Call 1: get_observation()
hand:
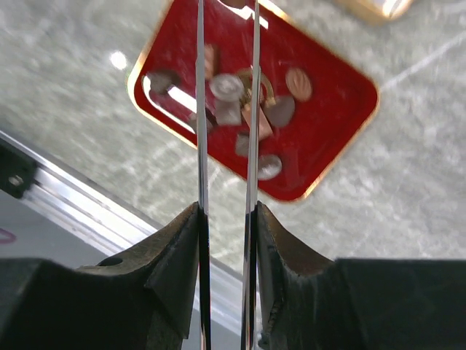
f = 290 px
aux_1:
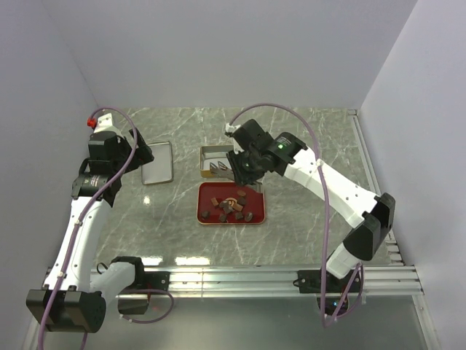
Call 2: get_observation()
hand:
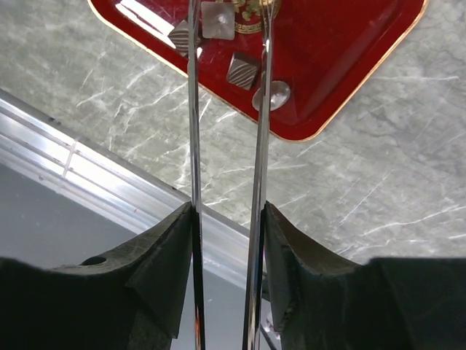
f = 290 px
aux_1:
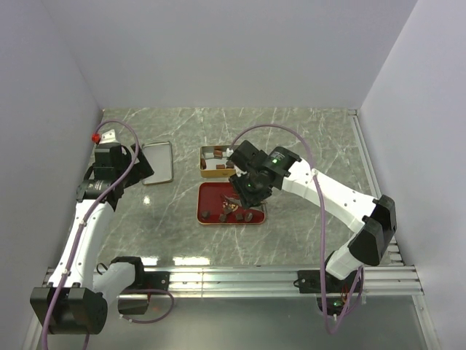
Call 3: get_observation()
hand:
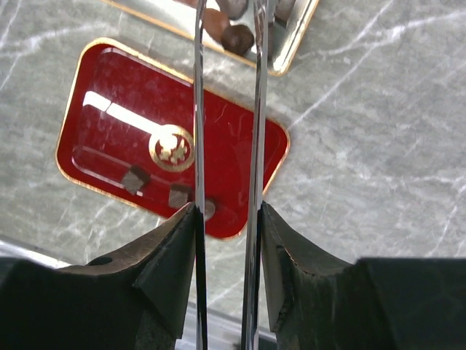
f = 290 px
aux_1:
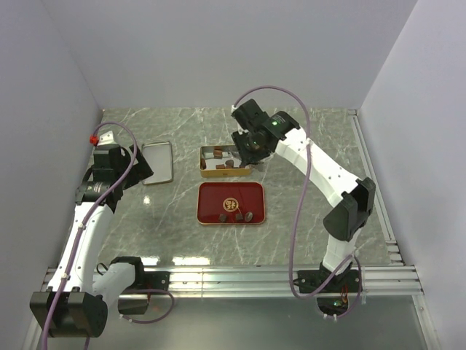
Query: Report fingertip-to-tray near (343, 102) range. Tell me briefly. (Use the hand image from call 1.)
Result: The fingertips are 223mm from the tray near (343, 102).
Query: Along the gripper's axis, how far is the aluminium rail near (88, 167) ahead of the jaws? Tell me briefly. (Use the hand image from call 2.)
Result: Approximately 145mm.
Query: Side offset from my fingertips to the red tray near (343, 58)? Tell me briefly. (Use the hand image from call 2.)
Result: Best guess: 97mm to the right.
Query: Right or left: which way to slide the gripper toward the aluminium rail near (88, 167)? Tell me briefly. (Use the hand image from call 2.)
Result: From what I can see, left.
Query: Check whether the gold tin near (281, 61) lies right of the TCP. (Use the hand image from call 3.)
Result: Yes
